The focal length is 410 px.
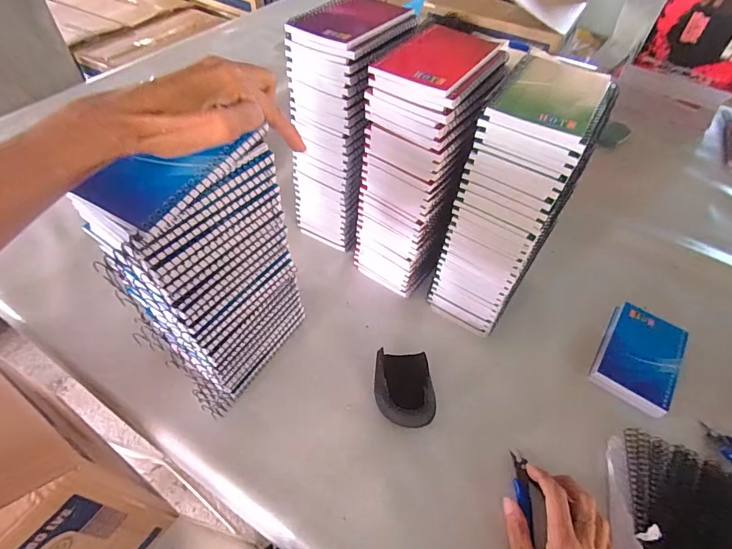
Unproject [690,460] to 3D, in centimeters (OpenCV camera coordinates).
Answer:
(34.3, 19.7, 43.6)

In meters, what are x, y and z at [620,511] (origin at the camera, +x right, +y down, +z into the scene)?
(0.250, 0.232, 0.405)

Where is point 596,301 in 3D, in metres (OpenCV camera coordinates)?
(0.323, 0.037, 0.575)

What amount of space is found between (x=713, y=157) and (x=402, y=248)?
2.355 feet

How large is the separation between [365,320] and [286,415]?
153 mm

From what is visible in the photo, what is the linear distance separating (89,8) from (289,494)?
4.944ft

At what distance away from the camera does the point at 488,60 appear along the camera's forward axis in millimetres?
393

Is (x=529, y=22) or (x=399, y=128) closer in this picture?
(x=399, y=128)

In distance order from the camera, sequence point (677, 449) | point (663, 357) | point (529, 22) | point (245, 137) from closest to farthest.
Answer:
point (245, 137), point (677, 449), point (663, 357), point (529, 22)

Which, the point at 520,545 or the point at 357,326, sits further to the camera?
the point at 357,326

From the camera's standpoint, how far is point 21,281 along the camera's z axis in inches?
20.63

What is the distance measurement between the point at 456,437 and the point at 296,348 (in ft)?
0.70

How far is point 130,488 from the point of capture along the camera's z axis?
18.97 inches

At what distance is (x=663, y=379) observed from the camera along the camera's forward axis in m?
0.48

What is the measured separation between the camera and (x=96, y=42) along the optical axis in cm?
111.0

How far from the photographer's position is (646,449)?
1.465 ft

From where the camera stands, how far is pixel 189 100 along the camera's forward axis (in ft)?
0.89

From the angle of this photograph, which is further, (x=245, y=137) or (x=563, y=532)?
(x=563, y=532)

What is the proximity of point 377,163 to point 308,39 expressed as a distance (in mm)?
140

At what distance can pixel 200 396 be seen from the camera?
416 mm

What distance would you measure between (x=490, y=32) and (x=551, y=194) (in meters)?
0.91

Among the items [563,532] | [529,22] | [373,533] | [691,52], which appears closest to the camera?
[563,532]

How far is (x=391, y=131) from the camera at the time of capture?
40.6 cm
